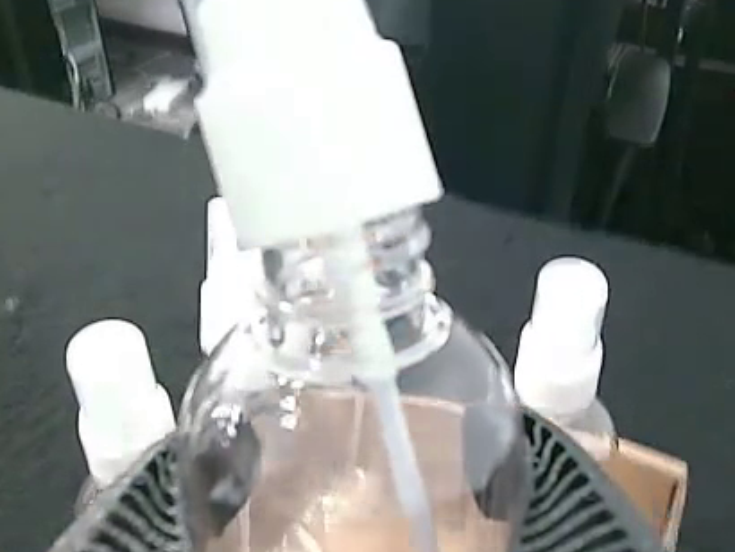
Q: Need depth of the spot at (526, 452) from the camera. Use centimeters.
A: 11.0
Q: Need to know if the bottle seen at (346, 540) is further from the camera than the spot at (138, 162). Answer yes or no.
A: No
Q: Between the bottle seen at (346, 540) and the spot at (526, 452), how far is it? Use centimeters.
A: 2.7
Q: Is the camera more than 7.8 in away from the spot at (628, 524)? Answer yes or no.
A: No
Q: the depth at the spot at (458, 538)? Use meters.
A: 0.103
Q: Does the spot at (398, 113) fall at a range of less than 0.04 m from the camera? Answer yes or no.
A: No
